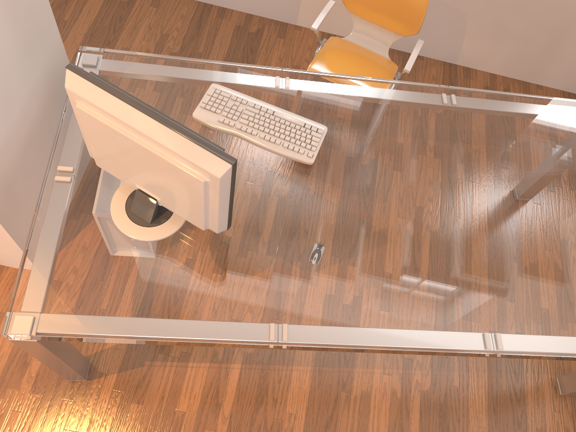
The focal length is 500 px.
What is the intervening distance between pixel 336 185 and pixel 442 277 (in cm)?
47

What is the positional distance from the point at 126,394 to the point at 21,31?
1.41 meters

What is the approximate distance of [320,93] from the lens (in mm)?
1936

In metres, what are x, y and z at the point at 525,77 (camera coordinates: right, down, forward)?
(1.52, -0.89, 3.19)

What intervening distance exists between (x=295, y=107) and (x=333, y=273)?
2.21 ft

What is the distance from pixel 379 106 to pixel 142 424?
1573 mm

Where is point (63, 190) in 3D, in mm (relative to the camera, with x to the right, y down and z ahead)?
(-717, -82, 1592)

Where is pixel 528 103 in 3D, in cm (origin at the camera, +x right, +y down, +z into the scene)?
(100, -47, 207)

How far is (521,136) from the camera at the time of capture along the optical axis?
1.98 metres

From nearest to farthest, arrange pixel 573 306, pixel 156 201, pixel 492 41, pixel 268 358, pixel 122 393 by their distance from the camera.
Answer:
pixel 156 201 → pixel 573 306 → pixel 122 393 → pixel 268 358 → pixel 492 41

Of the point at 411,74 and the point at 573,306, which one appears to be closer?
the point at 573,306

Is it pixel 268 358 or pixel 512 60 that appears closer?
pixel 268 358

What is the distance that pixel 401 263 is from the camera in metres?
1.64

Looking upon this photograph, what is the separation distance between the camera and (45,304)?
56.0 inches

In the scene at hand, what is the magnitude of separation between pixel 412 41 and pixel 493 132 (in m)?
1.37

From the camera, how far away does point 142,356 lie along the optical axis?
211cm

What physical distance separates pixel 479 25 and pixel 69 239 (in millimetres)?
2572

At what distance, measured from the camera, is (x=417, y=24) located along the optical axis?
7.77ft

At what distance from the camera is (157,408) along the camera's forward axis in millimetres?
2025

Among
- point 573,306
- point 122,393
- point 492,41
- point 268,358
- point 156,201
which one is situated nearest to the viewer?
point 156,201

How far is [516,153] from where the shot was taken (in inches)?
76.2

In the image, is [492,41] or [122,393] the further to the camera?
[492,41]

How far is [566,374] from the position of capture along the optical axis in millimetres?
2341
